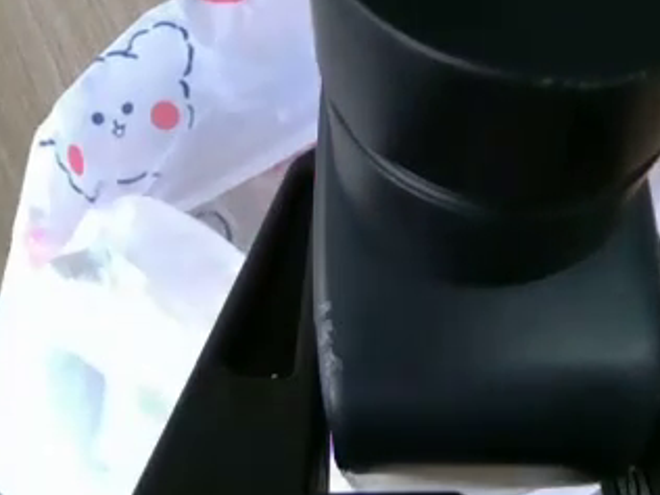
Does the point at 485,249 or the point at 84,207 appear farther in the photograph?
the point at 84,207

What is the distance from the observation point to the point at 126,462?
23.7 cm

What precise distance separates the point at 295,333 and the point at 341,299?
0.066 feet

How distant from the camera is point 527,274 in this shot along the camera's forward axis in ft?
0.23

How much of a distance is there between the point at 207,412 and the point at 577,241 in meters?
0.05

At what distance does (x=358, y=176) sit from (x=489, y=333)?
0.02m

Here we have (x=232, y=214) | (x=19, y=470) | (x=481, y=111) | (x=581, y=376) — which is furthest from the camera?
(x=232, y=214)

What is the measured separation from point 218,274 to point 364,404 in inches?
5.37

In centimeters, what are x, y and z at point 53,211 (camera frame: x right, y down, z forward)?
(-9.7, -1.3, 24.8)

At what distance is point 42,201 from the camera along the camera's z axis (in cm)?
24.8

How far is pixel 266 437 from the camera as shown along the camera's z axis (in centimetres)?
7.9

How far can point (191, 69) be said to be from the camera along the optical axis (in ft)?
0.91

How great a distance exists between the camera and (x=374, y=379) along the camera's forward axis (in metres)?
0.07

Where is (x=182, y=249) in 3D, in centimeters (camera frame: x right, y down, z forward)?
(-4.2, 0.0, 20.1)

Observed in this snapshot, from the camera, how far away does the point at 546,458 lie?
0.07 m

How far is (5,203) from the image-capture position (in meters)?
0.36

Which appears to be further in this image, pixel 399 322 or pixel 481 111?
pixel 399 322

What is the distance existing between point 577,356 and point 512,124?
0.03m

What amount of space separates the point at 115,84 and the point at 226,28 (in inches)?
1.93

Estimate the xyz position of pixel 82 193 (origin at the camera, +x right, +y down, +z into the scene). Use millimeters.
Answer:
(-90, -20, 256)

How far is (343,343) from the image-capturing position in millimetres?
72

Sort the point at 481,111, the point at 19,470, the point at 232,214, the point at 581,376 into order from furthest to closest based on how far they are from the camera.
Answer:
the point at 232,214, the point at 19,470, the point at 581,376, the point at 481,111

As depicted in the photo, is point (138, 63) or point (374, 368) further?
point (138, 63)
